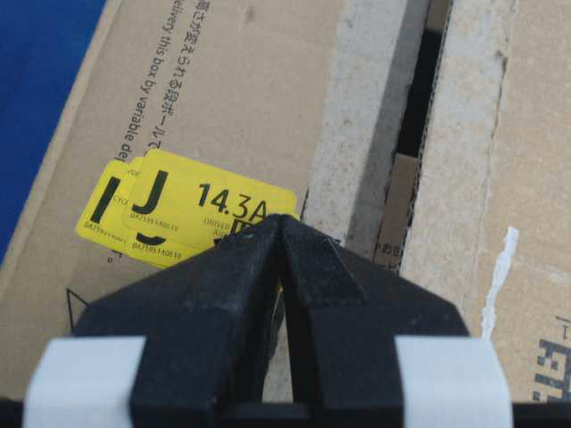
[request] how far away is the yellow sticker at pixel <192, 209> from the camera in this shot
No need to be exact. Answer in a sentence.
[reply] The yellow sticker at pixel <192, 209> is at a depth of 191 mm.
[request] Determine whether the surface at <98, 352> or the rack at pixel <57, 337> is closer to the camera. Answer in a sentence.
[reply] The camera can't see the rack from here.
